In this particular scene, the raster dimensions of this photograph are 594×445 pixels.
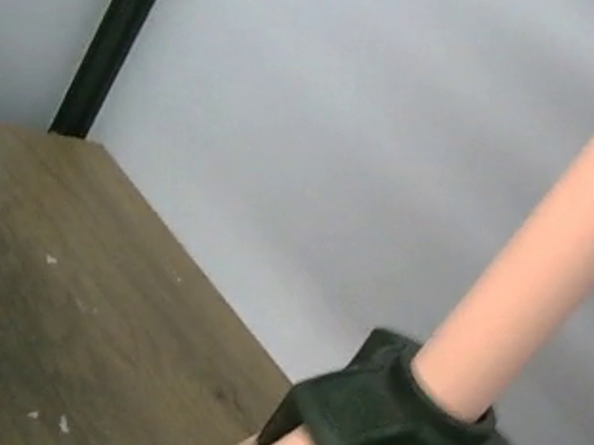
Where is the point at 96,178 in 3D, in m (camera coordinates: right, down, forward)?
(-0.204, -0.043, 0.803)

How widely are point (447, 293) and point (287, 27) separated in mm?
303

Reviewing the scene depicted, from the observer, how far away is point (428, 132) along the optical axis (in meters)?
0.621

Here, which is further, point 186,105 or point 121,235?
point 186,105

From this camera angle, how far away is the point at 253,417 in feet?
1.974

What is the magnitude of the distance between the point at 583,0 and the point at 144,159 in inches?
19.10

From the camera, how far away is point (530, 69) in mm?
570

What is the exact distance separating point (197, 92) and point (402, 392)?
0.681 meters

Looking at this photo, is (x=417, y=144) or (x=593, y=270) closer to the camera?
(x=593, y=270)

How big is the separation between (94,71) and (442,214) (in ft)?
1.516

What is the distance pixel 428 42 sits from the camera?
0.629 metres

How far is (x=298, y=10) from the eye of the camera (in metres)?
0.722

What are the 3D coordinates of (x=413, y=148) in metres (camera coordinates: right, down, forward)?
(0.099, -0.062, 0.628)

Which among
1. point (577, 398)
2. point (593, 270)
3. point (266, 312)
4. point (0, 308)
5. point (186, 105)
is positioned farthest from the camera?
point (186, 105)

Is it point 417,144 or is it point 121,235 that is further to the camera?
point 121,235

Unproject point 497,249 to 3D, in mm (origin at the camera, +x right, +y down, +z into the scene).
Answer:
(157, 21, 572)

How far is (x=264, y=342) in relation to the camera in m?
0.707

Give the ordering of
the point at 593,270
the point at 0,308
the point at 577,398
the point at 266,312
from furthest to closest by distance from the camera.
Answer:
the point at 266,312, the point at 0,308, the point at 577,398, the point at 593,270

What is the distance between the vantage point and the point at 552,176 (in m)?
0.550

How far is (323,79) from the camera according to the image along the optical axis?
0.696m

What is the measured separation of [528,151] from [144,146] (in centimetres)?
44.0

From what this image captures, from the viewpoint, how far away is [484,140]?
58.9 cm

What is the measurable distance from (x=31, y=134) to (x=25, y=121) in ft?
0.314
